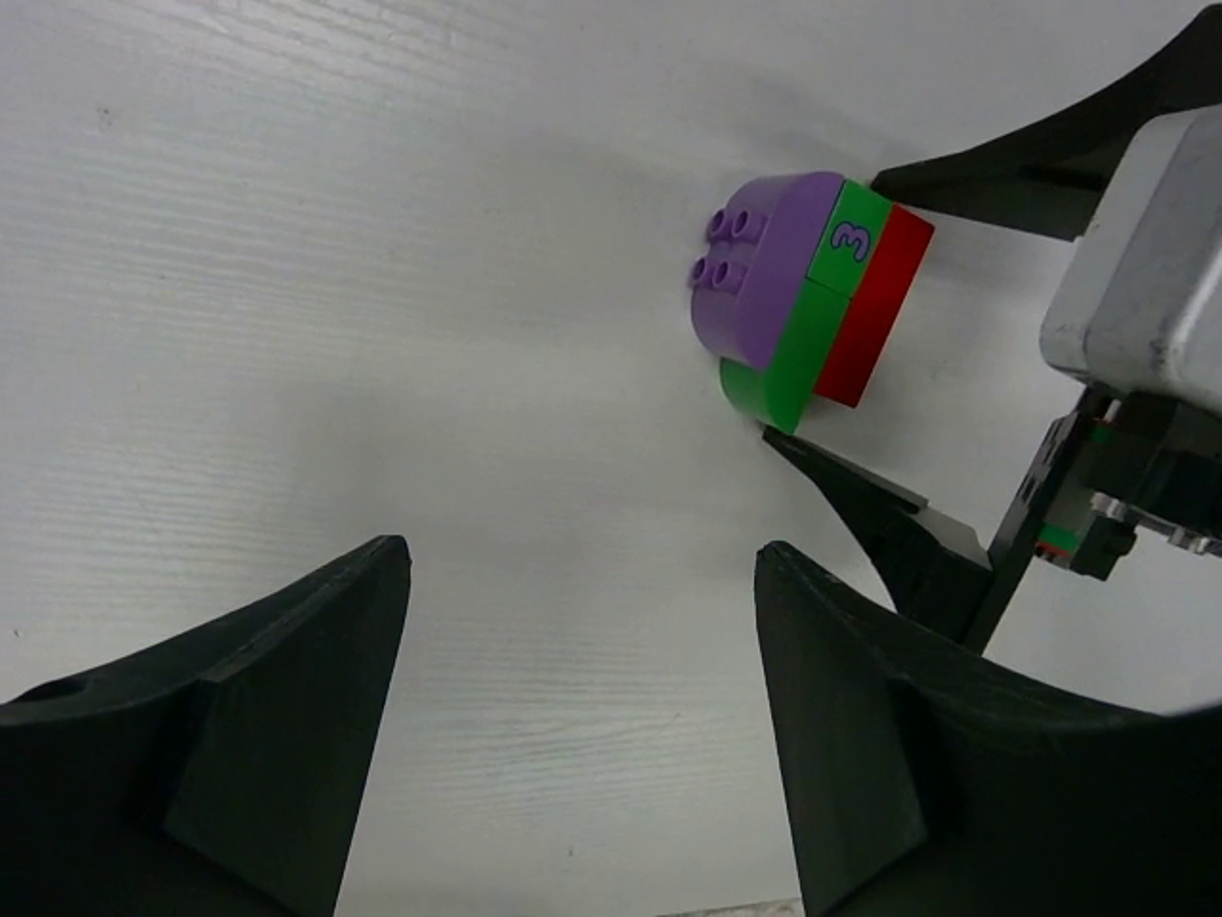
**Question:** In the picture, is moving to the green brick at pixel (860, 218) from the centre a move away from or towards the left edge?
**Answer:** away from

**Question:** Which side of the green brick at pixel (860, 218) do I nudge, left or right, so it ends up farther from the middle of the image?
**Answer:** left

